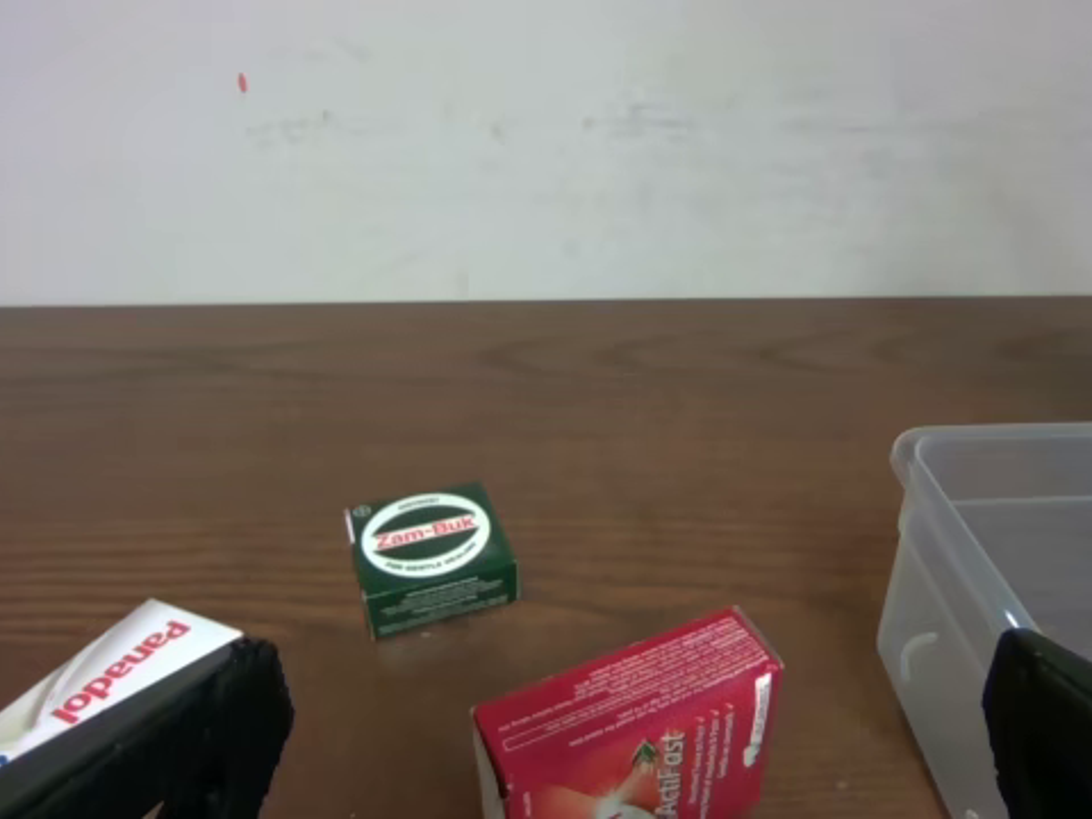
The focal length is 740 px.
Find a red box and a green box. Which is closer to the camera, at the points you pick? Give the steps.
Red box: at (631, 738), depth ≈ 19.6 cm
Green box: at (435, 560), depth ≈ 31.3 cm
Comparison: 19.6 < 31.3
Closer to the camera: red box
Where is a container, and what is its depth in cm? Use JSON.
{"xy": [1072, 524], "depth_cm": 29.2}
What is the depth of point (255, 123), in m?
0.531
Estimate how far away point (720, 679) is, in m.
0.210
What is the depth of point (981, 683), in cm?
21.2
